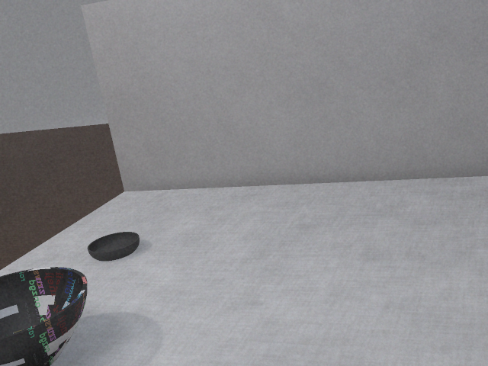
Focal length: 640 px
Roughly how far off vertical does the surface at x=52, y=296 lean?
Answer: 32°
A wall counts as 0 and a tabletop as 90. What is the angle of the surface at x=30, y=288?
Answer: 26°
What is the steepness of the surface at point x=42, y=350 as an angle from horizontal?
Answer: 56°
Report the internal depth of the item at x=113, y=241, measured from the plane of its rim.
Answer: 1.1 cm
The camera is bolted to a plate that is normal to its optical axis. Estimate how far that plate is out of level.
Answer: 74°
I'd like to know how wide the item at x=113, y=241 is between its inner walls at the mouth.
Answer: 6.4 cm
